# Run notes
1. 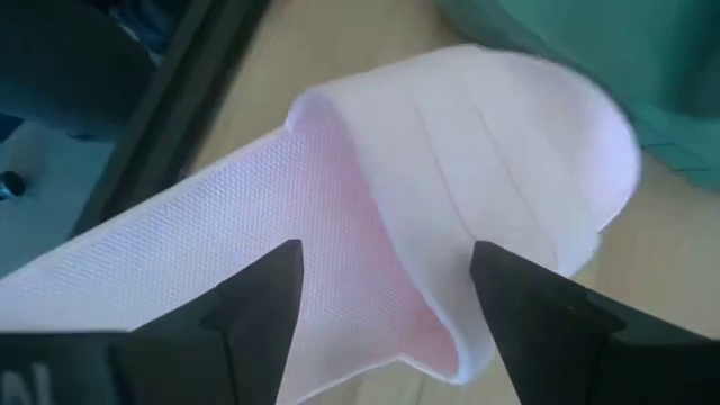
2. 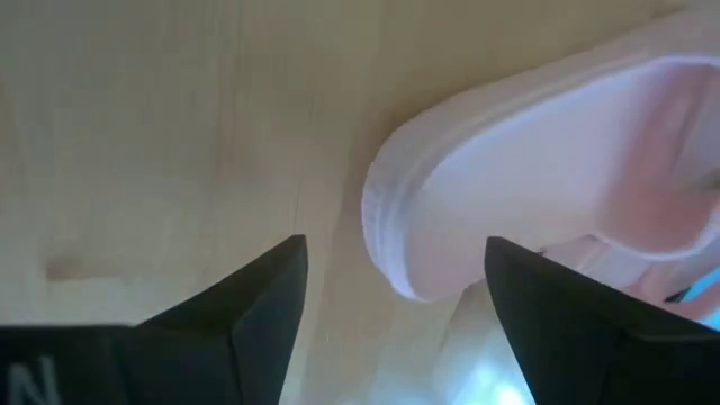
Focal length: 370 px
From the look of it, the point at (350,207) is 15.1 cm from the camera.
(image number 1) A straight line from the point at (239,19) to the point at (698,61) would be 20.5 cm long.
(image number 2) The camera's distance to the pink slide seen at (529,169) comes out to 15.8 cm.
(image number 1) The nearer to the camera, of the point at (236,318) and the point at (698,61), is the point at (236,318).
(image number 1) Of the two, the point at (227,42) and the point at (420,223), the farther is the point at (227,42).
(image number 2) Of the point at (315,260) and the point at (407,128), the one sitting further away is the point at (315,260).
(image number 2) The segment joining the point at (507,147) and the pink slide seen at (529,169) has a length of 2.0 cm.
